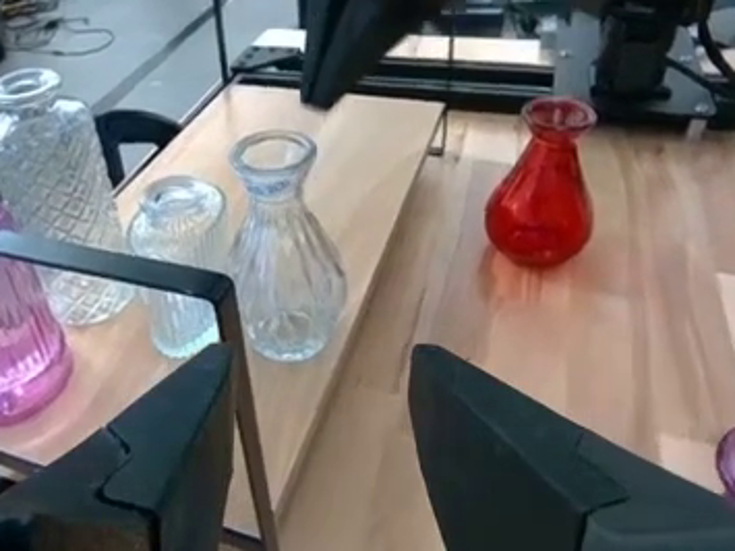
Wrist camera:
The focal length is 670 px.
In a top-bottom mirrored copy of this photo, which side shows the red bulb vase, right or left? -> right
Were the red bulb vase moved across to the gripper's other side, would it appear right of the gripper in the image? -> no
